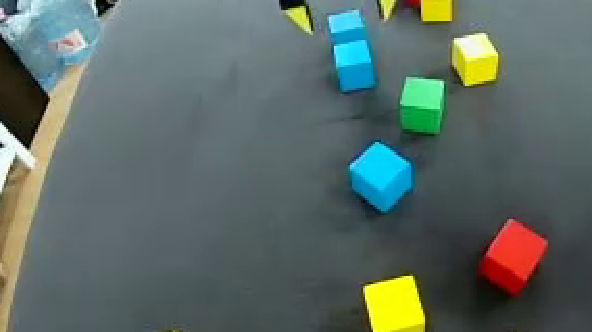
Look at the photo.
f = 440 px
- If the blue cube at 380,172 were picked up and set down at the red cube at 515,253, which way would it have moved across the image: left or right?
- Right.
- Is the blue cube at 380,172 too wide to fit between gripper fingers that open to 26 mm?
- Yep.
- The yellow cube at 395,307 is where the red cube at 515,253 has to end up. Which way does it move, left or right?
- Left.
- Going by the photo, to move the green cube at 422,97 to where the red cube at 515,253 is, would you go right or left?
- Right.
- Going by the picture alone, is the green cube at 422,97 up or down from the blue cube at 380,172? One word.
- Up.
